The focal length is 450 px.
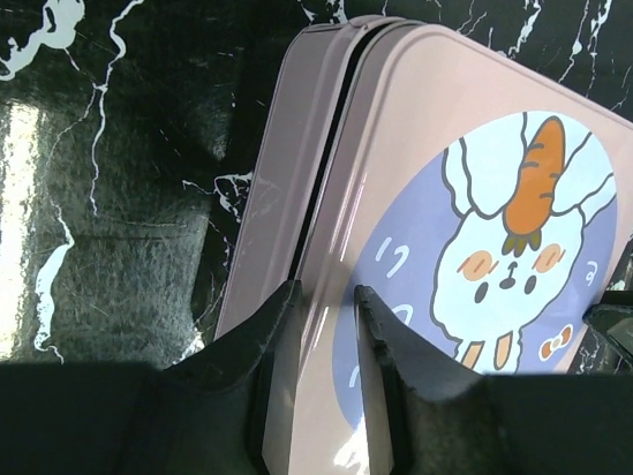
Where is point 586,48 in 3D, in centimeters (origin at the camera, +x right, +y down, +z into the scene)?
(15.4, -10.8, 24.7)

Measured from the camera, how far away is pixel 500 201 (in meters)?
0.169

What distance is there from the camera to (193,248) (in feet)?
0.658

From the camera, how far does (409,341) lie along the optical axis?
90mm

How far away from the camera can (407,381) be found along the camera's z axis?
0.216ft

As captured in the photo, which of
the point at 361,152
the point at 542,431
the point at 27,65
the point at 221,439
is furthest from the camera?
the point at 27,65

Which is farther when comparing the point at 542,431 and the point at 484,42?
the point at 484,42

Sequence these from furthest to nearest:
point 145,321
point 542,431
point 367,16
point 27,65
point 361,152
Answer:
point 145,321, point 367,16, point 27,65, point 361,152, point 542,431

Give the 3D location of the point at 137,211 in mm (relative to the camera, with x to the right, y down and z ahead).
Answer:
(-73, -11, 186)

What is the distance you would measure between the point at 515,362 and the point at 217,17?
205 millimetres

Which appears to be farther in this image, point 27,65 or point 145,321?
point 145,321

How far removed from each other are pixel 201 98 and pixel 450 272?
0.119 meters

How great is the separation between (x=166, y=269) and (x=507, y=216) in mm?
145

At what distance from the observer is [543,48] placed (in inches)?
9.26

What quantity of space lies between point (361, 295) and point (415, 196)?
1.63 inches

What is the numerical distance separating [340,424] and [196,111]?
0.137 metres

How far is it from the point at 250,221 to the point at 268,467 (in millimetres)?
116

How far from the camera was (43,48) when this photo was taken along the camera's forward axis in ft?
0.511

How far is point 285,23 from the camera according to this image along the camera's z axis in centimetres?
18.2

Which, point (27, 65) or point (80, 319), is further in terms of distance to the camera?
point (80, 319)

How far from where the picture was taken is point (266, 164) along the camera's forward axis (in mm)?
178

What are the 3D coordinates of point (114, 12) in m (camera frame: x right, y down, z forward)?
(-0.071, -0.080, 0.159)

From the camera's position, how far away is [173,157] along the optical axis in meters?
0.184
